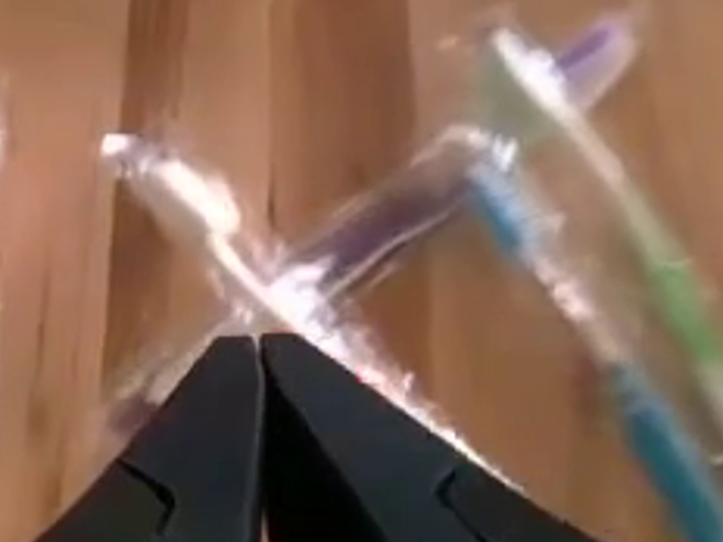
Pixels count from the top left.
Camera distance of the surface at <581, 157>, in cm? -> 29.1 centimetres, roughly.
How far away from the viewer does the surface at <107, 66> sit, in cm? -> Around 29.5 centimetres.
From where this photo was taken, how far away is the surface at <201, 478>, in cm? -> 7.2 centimetres from the camera.
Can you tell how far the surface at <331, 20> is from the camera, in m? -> 0.314 metres.
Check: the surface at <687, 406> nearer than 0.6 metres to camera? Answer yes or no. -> Yes
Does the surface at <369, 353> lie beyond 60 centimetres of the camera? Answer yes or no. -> No
